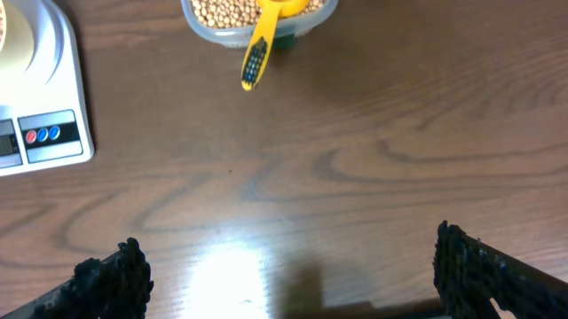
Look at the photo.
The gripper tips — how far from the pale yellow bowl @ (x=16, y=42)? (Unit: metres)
It measures 0.357 metres.
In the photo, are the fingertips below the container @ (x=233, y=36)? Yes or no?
Yes.
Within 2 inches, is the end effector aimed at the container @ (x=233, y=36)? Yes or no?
No
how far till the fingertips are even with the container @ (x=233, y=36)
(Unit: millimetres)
About 234 millimetres, forward only.
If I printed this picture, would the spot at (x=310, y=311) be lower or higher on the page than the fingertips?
In the picture, the spot at (x=310, y=311) appears lower than the fingertips.
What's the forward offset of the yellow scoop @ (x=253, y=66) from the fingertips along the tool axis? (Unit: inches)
Around 8.1 inches to go.
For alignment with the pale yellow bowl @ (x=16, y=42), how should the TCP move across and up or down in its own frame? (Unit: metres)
Go 0.265 metres left and 0.057 metres up.
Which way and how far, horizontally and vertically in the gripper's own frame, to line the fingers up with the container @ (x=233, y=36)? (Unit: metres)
It's 0.048 metres left and 0.062 metres up in the gripper's frame.
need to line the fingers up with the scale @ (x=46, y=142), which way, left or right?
Left, no doubt.
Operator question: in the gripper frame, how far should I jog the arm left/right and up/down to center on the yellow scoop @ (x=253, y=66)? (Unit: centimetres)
Move 2.7 centimetres left and 3.7 centimetres up.
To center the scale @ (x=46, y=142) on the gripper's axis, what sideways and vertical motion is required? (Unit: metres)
To line the gripper up with the scale @ (x=46, y=142) in its own frame, it should move 0.275 metres left and 0.050 metres down.
